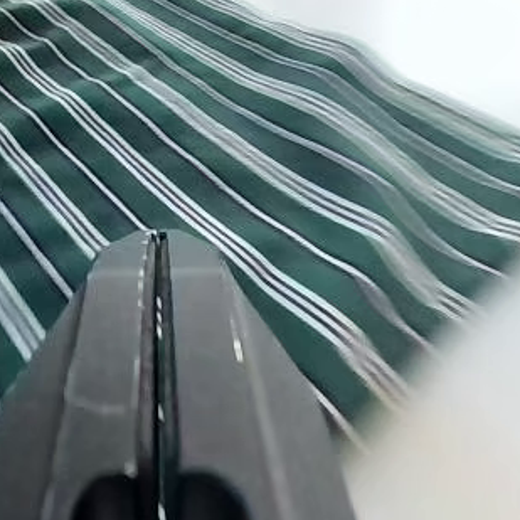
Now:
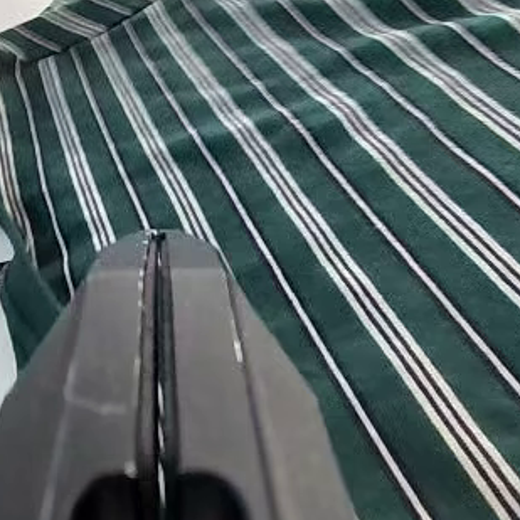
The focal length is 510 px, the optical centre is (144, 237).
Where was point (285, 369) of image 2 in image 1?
on the gripper
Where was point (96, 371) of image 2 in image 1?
on the gripper
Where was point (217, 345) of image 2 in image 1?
on the gripper
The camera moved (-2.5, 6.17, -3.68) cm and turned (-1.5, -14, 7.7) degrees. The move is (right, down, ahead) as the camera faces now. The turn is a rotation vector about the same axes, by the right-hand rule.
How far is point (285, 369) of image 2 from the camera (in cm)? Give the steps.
In image 1: it moves with the camera, so can't triangulate
Depth ~ 6.3 cm
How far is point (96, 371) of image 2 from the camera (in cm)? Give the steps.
In image 1: it moves with the camera, so can't triangulate
Depth ~ 6.1 cm
